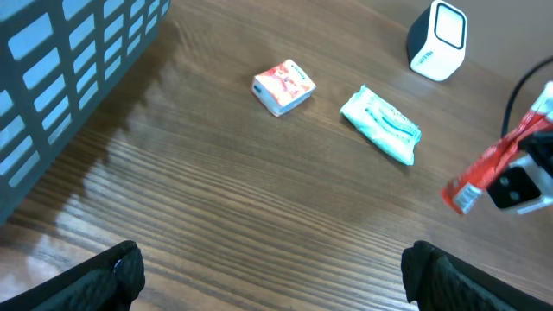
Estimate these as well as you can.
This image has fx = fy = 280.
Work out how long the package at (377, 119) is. about 11.1cm
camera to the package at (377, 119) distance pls about 38.6cm
